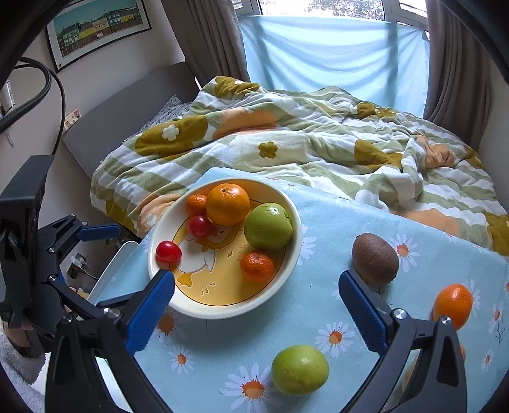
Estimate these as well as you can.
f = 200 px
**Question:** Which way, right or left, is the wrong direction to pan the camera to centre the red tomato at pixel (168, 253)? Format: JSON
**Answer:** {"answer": "right"}

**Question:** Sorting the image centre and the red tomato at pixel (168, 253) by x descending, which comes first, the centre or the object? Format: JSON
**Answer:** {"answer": "the centre"}

